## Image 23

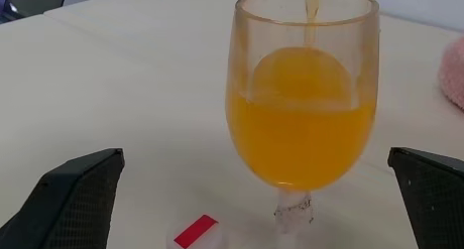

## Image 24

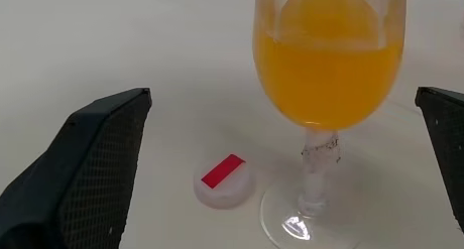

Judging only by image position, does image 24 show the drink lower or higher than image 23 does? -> Higher
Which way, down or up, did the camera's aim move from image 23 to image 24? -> Down
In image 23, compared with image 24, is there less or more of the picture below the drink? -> Less
